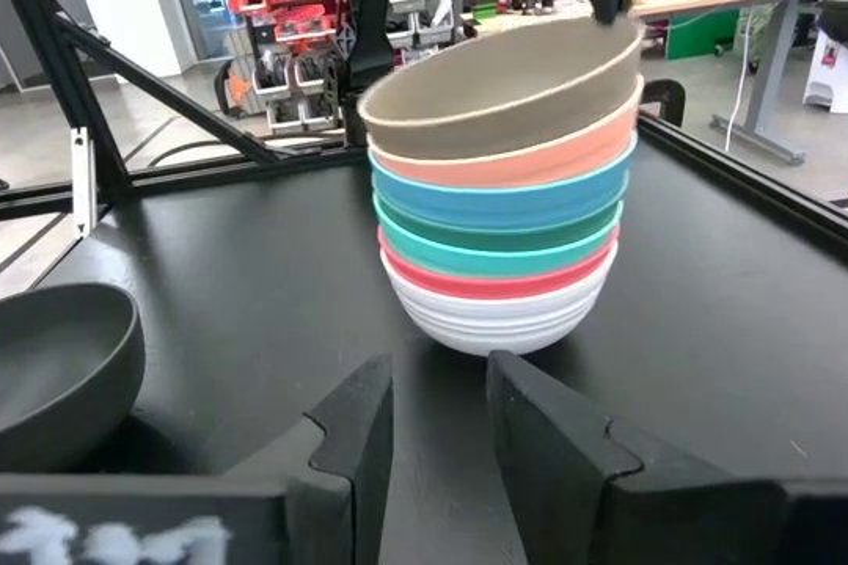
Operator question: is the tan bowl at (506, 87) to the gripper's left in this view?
no
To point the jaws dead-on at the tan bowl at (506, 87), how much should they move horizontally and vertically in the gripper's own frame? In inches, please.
right by 2.6 in, then up by 2.4 in
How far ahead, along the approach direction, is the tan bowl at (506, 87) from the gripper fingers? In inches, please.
around 10.2 in
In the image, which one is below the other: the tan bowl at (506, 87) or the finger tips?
the finger tips
